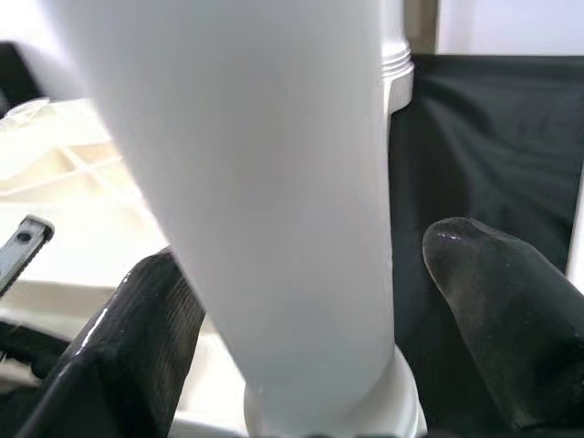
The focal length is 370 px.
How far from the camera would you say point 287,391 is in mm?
77

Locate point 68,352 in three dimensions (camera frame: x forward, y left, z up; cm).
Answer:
(6.0, 3.7, -2.3)

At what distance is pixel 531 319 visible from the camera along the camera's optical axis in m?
0.06

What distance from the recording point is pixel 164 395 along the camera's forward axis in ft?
0.21

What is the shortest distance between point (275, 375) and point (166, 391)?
0.02m

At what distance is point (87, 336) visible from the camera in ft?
0.20

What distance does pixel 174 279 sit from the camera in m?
0.07

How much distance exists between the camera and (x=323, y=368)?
0.07m

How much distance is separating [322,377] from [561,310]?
4.5 centimetres

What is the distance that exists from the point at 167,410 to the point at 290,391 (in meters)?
0.03

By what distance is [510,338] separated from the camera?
65 mm

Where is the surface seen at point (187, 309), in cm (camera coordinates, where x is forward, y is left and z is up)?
(7.0, 2.0, -1.8)

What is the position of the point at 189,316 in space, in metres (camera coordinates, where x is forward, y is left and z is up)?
(0.070, 0.020, -0.020)

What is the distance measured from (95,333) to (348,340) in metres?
0.04

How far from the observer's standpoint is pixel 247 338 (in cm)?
6.7

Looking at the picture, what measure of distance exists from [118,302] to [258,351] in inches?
1.07

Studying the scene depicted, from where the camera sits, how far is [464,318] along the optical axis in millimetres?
78

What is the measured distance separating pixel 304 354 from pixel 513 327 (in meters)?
0.04
